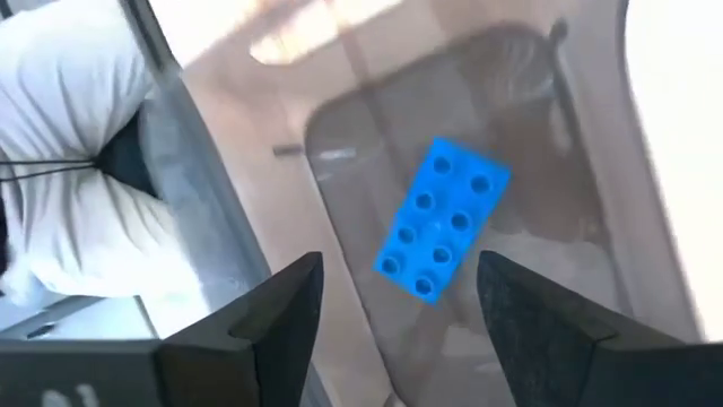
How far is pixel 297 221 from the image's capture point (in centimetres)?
20.8

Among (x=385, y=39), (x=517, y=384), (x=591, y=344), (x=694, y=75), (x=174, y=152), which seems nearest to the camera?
(x=591, y=344)

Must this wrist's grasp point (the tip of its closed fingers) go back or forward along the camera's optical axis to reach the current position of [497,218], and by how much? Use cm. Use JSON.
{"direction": "forward", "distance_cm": 5.6}

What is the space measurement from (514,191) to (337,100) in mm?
95

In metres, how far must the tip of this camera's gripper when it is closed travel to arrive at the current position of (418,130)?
0.082

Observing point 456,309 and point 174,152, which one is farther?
point 174,152

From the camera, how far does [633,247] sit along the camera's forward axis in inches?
5.78

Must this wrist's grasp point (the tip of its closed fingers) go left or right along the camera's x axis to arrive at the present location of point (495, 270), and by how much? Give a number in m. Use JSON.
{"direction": "right", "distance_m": 0.022}

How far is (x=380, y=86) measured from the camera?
0.566 feet

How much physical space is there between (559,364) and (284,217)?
16.8 centimetres

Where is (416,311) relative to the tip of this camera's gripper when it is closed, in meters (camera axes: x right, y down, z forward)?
(0.015, 0.037, 0.082)

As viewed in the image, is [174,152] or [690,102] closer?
[690,102]

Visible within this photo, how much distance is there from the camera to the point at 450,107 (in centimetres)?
16.2

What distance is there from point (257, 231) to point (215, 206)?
1.38 inches

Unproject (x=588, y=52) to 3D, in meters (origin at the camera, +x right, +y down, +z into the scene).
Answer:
(0.084, -0.058, 0.139)

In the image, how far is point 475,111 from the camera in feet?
0.520

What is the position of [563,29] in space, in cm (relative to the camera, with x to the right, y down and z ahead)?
(7.6, -6.8, 14.0)

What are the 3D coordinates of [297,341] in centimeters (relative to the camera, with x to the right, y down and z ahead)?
(-1.5, 3.0, 8.0)

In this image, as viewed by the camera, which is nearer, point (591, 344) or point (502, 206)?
point (591, 344)

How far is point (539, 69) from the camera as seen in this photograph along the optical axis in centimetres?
14.6

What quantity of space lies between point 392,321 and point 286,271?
0.403 feet

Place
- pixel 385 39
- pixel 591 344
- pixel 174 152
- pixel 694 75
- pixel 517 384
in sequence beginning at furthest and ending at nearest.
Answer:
1. pixel 174 152
2. pixel 385 39
3. pixel 694 75
4. pixel 517 384
5. pixel 591 344

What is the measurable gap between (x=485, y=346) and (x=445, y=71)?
0.132 metres

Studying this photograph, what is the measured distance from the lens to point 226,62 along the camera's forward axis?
0.670 feet

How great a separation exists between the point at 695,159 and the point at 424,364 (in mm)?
150

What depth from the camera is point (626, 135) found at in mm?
140

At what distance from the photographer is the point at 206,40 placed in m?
0.206
